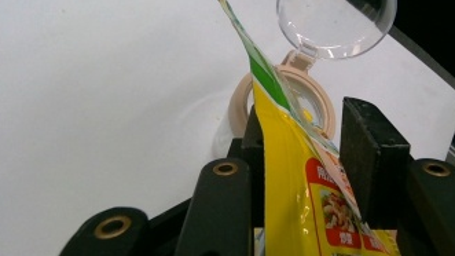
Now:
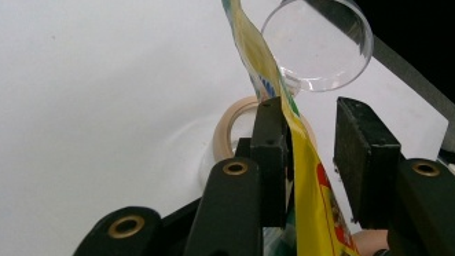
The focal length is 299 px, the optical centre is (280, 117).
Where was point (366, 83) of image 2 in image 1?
[381, 60]
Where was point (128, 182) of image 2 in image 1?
[142, 156]
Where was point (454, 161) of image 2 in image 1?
out of view
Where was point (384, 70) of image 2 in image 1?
[399, 48]
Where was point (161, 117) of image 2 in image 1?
[173, 92]
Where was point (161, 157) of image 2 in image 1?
[174, 132]
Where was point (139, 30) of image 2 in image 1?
[149, 5]
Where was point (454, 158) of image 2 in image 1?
out of view
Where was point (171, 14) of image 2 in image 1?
out of view
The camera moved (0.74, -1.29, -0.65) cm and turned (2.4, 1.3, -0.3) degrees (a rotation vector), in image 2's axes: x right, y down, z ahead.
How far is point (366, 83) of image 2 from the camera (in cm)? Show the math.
Match in image 1: (381, 60)
Lens distortion: small
Without the rotation = (381, 60) rotated by (-2.4, -1.3, 0.3) degrees = (373, 74)
Shift in y = 74 - 83 = -9 px, too small to triangulate
Depth ≈ 42.9 cm
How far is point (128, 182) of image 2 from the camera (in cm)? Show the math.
Match in image 1: (142, 156)
Lens distortion: small
Without the rotation = (142, 156) rotated by (-2.4, -1.3, 0.3) degrees = (133, 169)
Shift in y = 169 - 182 = -13 px
Pixels from centre = 169 - 117 = 52 px
Depth = (focal length × move down - pixels from centre × move ahead) / shift = (299 × (-1.29) - 52 × (-0.65)) / (-13) = (-385.71 - (-33.8)) / (-13) = -351.91 / (-13) = 27.1 cm
